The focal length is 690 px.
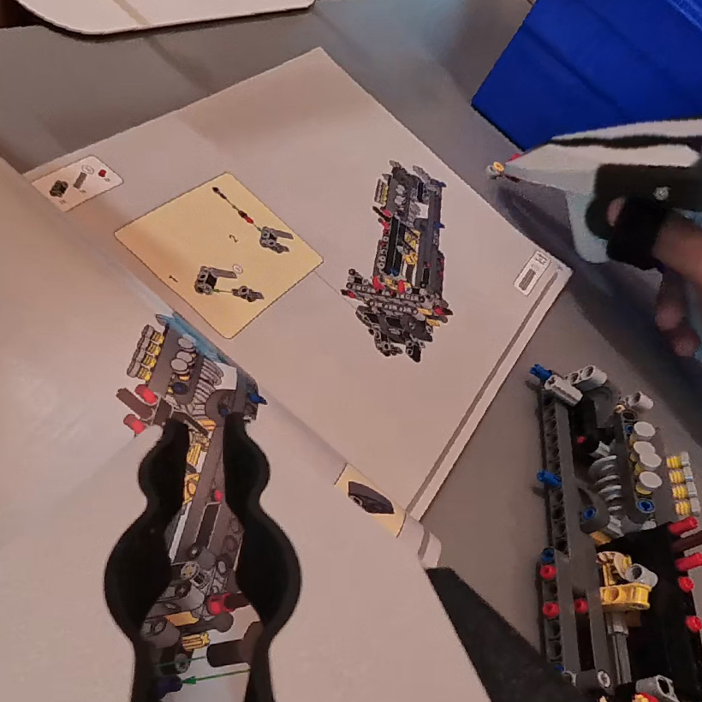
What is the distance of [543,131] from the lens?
1.701 feet

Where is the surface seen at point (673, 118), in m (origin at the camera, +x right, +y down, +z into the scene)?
(0.174, -0.120, 0.487)

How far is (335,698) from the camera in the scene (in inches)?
2.81

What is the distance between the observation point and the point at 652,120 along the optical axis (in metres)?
0.491

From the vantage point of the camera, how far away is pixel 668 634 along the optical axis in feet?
0.840

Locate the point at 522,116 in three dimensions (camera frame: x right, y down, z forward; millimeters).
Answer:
(98, -136, 519)

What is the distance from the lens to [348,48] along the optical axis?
0.479 m

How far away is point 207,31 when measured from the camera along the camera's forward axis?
398mm

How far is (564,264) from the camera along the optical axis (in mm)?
458

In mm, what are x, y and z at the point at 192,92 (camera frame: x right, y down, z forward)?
(-81, -115, 354)

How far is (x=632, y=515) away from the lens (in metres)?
0.291

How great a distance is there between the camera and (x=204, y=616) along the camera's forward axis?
163mm
